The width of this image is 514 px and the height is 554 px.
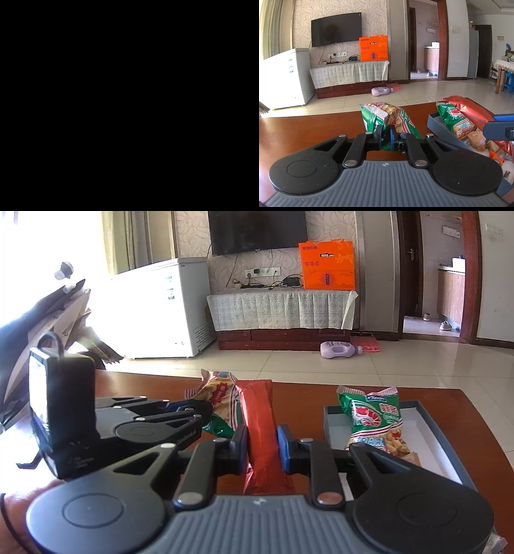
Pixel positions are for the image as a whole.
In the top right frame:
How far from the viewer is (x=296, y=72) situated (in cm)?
129.4

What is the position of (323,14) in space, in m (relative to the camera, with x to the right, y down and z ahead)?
(-1.163, -1.555, 1.548)

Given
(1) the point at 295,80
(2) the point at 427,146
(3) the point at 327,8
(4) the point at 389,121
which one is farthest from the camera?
(3) the point at 327,8

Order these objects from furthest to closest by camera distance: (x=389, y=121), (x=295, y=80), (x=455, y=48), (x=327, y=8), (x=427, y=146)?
(x=455, y=48), (x=327, y=8), (x=295, y=80), (x=389, y=121), (x=427, y=146)

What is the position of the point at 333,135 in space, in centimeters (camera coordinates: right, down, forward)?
(-14.4, 10.2, 29.6)

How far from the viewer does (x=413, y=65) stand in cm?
361.0

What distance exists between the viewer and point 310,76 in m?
1.755

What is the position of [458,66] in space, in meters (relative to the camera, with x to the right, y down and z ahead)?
(1.828, -0.829, 2.535)

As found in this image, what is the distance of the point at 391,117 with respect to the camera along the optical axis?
15.2 cm

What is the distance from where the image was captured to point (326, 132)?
0.998 ft

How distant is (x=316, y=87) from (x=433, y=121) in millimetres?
1852

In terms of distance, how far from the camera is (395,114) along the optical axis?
156mm

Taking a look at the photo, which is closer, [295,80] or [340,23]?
[295,80]

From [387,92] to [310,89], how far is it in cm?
131.2

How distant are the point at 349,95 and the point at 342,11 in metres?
1.567

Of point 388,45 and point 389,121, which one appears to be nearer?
point 389,121

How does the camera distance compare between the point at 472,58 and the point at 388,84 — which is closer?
the point at 388,84

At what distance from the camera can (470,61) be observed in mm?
2599

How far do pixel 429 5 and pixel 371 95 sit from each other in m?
3.648

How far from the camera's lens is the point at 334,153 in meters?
0.070

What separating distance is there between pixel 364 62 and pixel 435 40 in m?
3.006

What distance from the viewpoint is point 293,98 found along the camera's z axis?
1.416 meters

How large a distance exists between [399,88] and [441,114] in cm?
172.7
